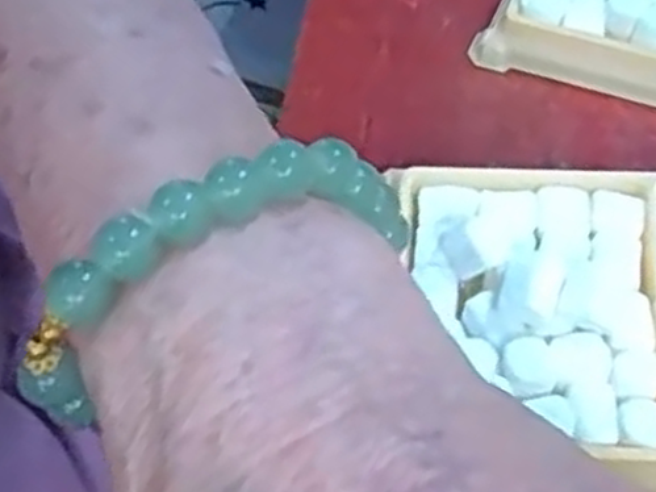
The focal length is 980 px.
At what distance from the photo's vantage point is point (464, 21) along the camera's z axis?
10.55 inches

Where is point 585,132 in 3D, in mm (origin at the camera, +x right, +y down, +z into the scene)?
(68, -30, 252)

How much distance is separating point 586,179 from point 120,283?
0.114 m

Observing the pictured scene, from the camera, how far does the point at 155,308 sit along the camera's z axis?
0.492ft

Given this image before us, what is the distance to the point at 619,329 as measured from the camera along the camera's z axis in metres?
0.199

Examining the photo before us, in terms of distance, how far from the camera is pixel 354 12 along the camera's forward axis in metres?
0.275

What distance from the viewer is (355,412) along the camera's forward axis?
5.38 inches

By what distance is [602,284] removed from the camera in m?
0.207

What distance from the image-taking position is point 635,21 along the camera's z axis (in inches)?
9.61

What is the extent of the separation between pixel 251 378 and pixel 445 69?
0.474ft

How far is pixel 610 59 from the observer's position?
0.242 meters

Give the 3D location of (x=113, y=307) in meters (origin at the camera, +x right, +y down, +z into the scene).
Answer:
(-0.032, 0.009, 0.153)

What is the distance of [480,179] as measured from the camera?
0.223 m

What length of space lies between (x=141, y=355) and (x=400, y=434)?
0.041 m

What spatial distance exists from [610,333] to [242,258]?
86mm

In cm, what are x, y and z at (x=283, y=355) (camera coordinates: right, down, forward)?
(-0.6, 1.6, 14.3)
